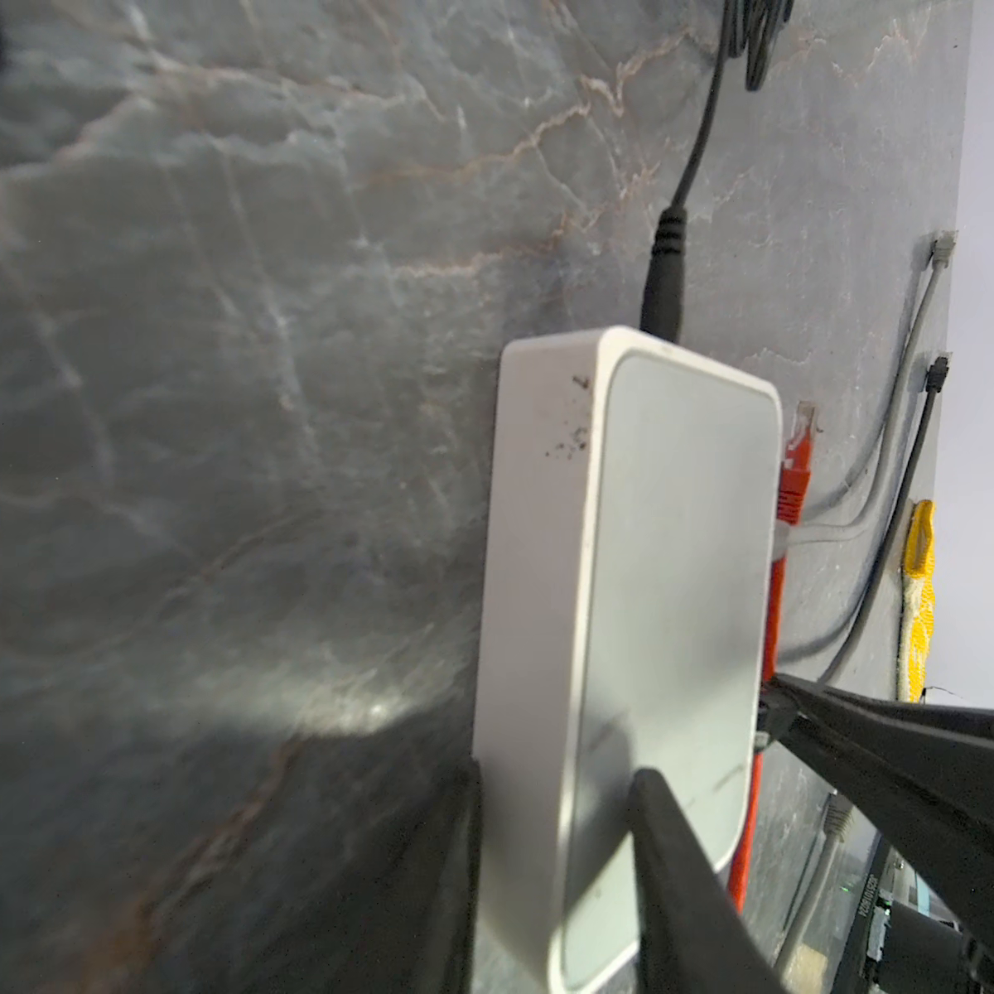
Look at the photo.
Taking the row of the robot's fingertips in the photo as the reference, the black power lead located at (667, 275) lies above it.
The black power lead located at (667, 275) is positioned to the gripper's right.
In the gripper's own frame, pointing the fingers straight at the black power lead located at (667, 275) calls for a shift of 1.0 in right and 2.9 in up.
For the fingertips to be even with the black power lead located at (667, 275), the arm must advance 2.0 in.
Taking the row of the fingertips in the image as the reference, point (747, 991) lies below it.
